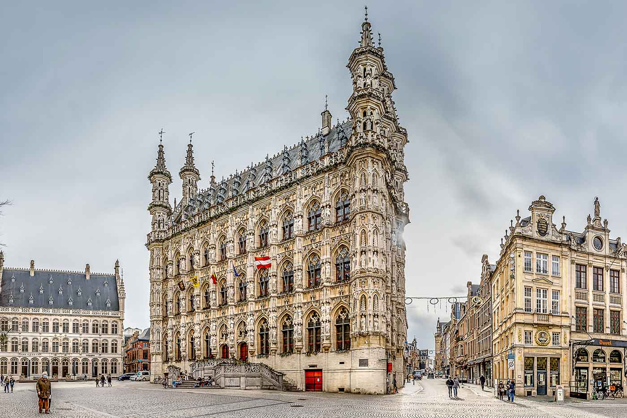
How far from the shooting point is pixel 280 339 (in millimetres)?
50125

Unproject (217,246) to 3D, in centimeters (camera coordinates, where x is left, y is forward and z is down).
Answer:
(957, 5984, 375)

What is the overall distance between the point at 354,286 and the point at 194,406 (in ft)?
55.5

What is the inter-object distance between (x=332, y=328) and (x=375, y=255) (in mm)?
6819

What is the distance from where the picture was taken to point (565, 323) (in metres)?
50.7

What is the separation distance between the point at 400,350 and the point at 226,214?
828 inches

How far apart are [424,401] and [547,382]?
17919 mm

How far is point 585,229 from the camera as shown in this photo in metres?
54.5

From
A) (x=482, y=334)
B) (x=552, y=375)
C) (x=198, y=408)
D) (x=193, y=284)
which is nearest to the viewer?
(x=198, y=408)

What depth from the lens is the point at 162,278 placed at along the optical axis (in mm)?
68812

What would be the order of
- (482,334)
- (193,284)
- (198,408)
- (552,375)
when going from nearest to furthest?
(198,408) → (552,375) → (193,284) → (482,334)

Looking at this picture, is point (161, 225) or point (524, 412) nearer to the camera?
point (524, 412)

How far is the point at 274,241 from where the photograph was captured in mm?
52281

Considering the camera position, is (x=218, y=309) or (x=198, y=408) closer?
(x=198, y=408)

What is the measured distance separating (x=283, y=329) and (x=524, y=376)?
65.9 feet

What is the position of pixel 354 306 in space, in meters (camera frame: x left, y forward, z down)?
(-2.97, 43.94, 7.11)

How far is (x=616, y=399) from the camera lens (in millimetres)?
45344

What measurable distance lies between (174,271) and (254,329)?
17434 mm

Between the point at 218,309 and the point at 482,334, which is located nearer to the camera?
the point at 218,309

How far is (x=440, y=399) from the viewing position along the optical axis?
3947 centimetres

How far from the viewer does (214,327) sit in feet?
191

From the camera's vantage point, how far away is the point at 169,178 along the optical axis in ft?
246

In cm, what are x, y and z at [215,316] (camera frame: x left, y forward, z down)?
(954, 5828, 1039)
